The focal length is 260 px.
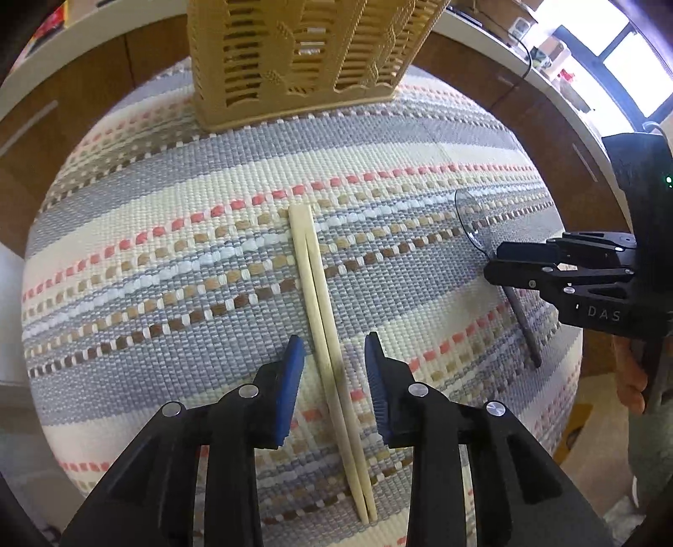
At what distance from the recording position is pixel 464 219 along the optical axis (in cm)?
18.7

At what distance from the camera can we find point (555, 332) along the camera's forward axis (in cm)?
19.0

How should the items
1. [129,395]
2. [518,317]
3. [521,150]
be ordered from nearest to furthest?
[129,395] < [518,317] < [521,150]

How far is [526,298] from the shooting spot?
186 millimetres

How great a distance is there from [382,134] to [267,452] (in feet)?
0.780

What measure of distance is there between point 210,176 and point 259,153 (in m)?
0.037

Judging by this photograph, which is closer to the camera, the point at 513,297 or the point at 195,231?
the point at 195,231

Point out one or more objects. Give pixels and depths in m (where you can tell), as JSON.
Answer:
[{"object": "tan slotted basket", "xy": [303, 55]}, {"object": "striped woven mat", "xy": [168, 253], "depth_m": 0.124}]

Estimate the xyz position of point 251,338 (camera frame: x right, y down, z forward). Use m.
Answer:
(-0.043, 0.030, 0.125)

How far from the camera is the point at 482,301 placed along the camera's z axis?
0.556ft

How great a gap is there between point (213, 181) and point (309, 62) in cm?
10.5

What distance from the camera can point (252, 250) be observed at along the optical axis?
0.138 metres

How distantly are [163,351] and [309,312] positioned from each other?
0.084 m

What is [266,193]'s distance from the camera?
14.9 cm

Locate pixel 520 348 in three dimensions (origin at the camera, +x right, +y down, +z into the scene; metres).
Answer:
(0.153, 0.058, 0.170)

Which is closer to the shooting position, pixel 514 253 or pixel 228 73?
pixel 228 73

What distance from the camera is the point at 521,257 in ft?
0.545

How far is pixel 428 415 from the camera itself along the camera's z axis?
0.062 metres
